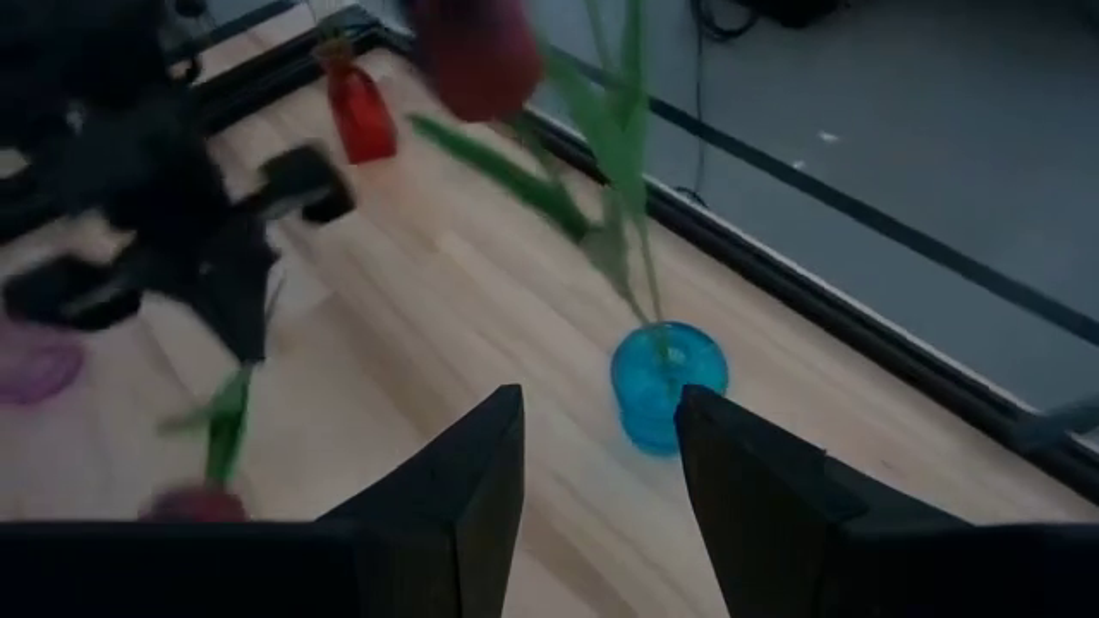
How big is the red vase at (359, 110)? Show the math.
True size ≈ 11.2 cm
Endpoints: (337, 42), (375, 158)
Size in the image = sqrt((375 - 337)^2 + (158 - 42)^2) = 122 px
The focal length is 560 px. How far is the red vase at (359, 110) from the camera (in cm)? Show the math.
Distance from the camera = focal length * true size / size in the image = 560 * 11.2 / 122 = 51.4 cm
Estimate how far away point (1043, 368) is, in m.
1.29
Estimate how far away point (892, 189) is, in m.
1.62
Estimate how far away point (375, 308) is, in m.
0.47
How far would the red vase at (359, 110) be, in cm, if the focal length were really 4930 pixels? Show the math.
Distance from the camera = focal length * true size / size in the image = 4930 * 11.2 / 122 = 452.6 cm
